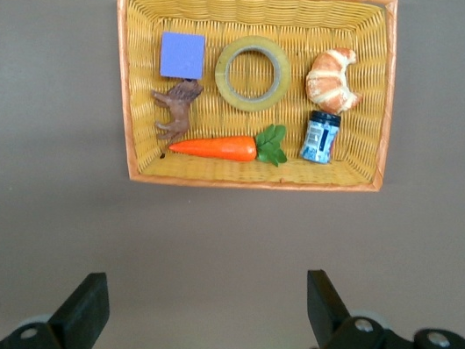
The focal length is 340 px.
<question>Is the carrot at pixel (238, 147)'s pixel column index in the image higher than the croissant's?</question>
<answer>no</answer>
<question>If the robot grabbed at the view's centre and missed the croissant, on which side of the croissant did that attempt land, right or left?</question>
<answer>left</answer>
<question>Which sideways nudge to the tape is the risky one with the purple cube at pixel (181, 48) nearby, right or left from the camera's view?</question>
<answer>left</answer>
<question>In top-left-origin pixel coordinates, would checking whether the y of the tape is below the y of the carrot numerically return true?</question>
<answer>yes</answer>
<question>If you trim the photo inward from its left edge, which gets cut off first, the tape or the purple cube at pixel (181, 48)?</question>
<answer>the purple cube</answer>
